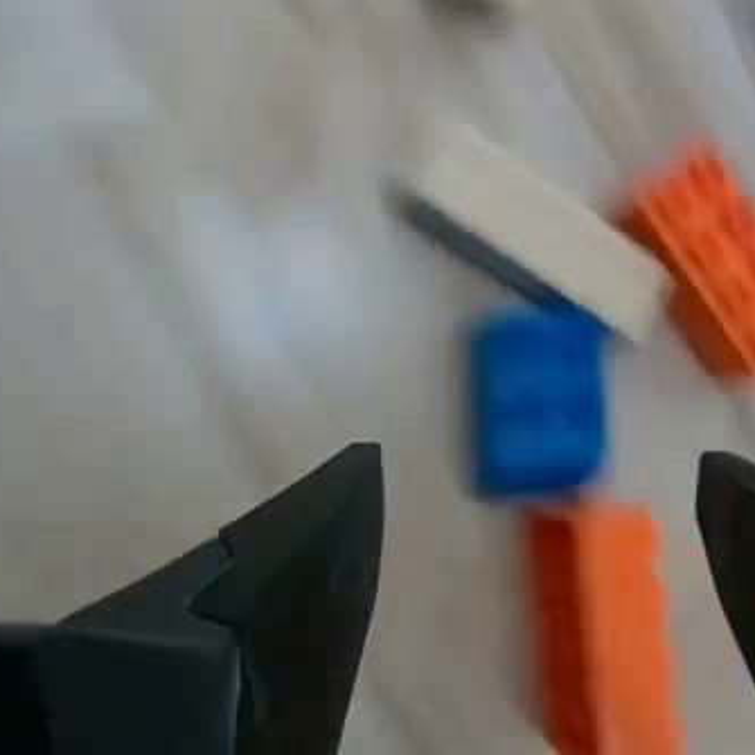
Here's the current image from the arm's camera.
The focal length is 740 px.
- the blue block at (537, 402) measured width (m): 0.036
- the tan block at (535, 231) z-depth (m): 0.190
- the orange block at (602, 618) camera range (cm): 17.5
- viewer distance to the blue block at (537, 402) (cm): 18.5
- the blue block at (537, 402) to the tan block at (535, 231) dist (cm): 4.4
